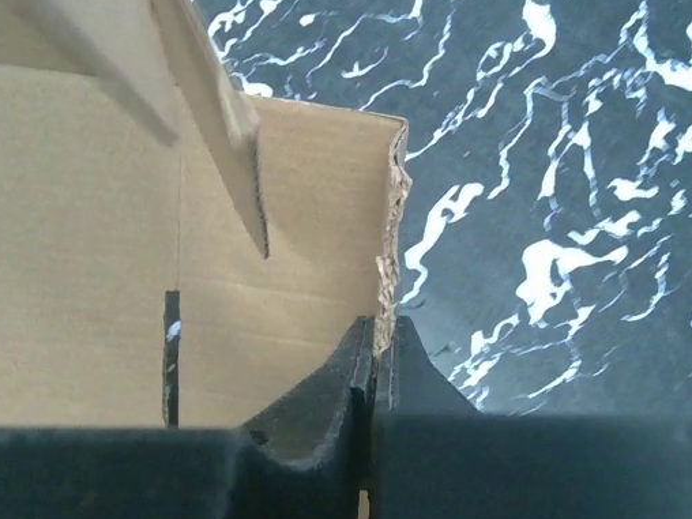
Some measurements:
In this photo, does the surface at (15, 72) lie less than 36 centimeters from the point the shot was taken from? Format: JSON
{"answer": true}
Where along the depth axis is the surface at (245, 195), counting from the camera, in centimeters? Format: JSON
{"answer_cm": 18.2}
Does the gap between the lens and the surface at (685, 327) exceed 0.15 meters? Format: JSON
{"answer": true}
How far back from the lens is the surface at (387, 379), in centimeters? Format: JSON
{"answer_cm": 9.9}
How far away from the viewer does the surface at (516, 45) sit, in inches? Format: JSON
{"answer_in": 11.8}
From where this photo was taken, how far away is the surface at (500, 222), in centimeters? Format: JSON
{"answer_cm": 26.9}
